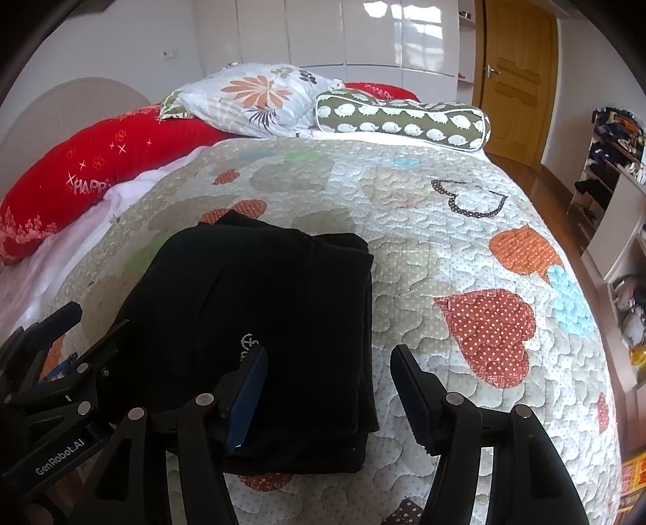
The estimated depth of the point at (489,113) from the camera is 160.1 centimeters.
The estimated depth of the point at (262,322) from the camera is 13.4 centimeters.
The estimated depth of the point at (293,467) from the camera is 10.4 centimeters.
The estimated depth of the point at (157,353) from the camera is 12.2 centimeters.
